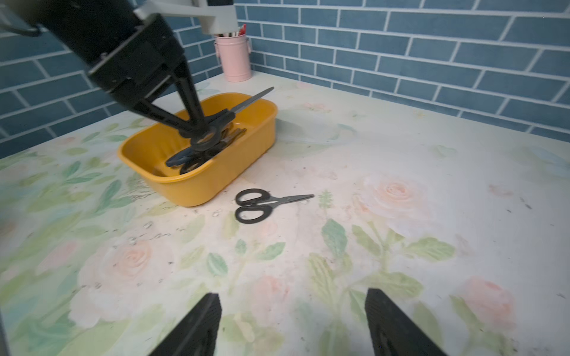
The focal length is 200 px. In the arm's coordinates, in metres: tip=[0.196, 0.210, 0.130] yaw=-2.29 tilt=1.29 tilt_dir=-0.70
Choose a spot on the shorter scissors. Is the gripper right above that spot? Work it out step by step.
Shorter scissors: at (248, 205)
Going straight down, the gripper lands at: (294, 354)
Gap right in the picture ≈ -0.065 m
Gap up in the picture ≈ 0.158 m
Picture right, in the arm's axes = (cos(yaw), sin(yaw)) = (cos(-2.29), sin(-2.29)) = (-0.659, -0.752)
Picture up, in the arm's axes = (-sin(yaw), cos(yaw)) = (0.752, -0.659)
Move = gap right × picture right + gap up × picture up = -0.065 × (-0.659, -0.752) + 0.158 × (0.752, -0.659) = (0.162, -0.055) m
New position = tip + move = (0.196, 0.210) + (0.162, -0.055) = (0.358, 0.155) m
Length of the move = √(0.162² + (-0.055)²) = 0.171 m
Lined up (within 0.02 m)? 0.171 ≥ 0.02, so no
